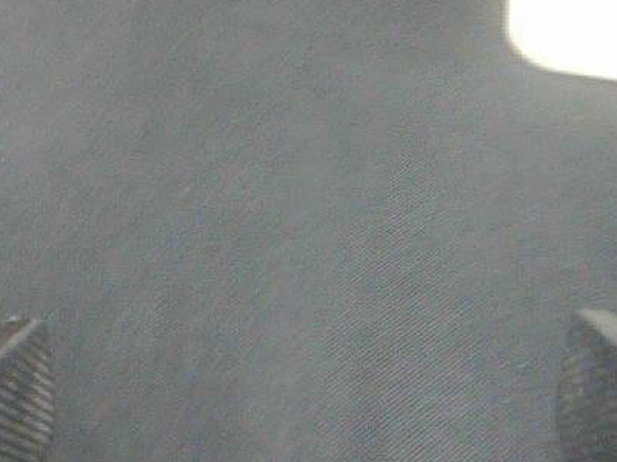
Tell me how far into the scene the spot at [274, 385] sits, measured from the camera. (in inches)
13.9 inches
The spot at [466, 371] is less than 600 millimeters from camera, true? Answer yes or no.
Yes
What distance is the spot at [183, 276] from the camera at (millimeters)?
377 millimeters
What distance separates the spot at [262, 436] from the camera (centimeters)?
34.3 centimeters
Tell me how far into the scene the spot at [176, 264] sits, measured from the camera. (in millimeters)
381 millimeters
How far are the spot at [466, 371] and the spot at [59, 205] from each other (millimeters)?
217 millimeters
